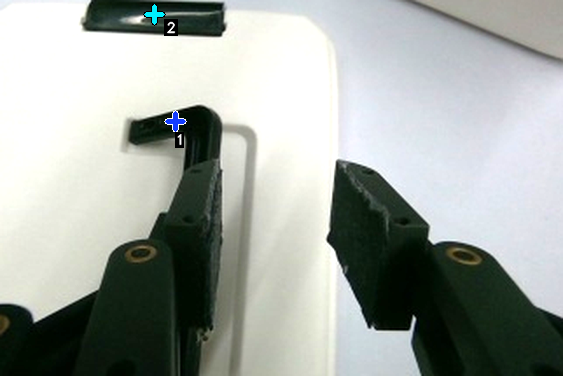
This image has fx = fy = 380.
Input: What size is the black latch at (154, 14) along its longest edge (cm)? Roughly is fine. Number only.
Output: 7
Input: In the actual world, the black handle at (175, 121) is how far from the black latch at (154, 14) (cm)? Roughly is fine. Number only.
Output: 7
